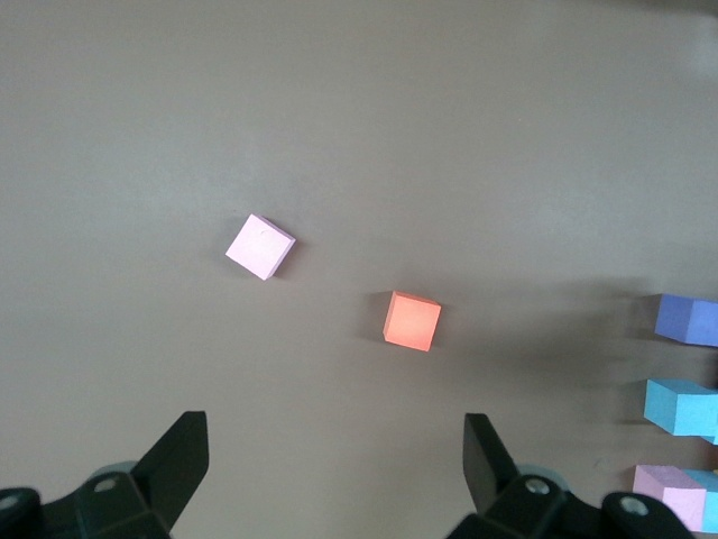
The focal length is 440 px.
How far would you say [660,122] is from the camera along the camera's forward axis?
611 millimetres

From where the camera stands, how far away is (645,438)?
654 millimetres

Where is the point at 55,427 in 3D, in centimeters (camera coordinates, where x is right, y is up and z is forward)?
(-44.5, -22.2, 62.5)

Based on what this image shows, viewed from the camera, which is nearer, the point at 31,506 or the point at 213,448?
the point at 31,506

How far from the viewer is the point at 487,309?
2.061 feet

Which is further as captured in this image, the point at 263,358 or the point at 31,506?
the point at 263,358

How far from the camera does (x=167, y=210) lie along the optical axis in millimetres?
602

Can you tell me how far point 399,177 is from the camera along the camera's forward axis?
608 millimetres

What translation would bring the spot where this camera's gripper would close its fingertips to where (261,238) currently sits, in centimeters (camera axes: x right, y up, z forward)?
(-11.8, 10.8, 39.0)

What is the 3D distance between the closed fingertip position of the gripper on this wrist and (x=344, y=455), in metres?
0.520

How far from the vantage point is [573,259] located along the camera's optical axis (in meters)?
0.625

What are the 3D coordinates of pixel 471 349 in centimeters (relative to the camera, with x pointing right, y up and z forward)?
(15.9, -11.0, 63.3)

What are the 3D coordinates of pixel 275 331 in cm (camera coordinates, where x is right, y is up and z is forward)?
(-12.5, -8.2, 62.3)

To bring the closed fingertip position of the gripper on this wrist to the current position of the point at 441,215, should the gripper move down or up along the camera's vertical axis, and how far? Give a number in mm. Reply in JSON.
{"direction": "up", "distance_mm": 146}

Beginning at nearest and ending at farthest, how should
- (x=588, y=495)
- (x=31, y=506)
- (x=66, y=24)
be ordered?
1. (x=31, y=506)
2. (x=66, y=24)
3. (x=588, y=495)

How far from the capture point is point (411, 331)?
22.33 inches

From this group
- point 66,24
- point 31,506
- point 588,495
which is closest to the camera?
point 31,506

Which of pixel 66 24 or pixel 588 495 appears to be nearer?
pixel 66 24

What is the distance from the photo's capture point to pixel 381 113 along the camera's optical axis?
0.599 metres

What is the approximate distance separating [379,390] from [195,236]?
0.342m

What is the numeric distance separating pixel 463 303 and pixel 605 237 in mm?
226

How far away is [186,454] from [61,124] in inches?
24.91

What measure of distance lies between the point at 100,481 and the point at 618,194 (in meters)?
0.691

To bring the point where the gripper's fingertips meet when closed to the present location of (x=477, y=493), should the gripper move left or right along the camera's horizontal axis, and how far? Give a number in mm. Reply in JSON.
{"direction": "right", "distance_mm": 45}

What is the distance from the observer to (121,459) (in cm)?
63.2

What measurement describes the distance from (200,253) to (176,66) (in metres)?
0.254

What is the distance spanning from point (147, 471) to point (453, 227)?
1.796 feet
